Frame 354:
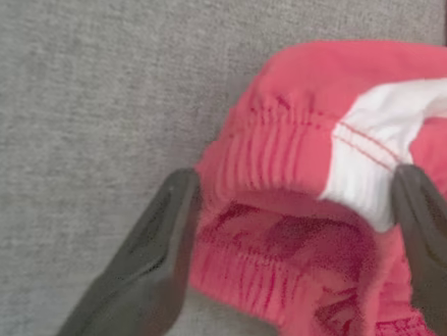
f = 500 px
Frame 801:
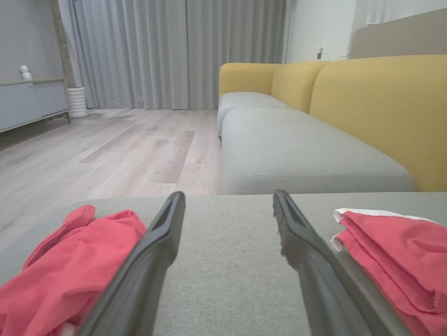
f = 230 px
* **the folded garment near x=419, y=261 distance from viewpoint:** 220mm
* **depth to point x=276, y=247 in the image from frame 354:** 132mm
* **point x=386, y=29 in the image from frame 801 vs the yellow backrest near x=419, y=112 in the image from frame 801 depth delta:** 579mm
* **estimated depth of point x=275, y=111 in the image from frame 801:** 1411mm
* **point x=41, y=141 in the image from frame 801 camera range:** 2049mm
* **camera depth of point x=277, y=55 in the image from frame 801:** 3513mm
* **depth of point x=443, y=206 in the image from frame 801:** 407mm
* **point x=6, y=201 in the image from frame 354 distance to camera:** 111mm
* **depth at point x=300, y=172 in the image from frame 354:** 95mm
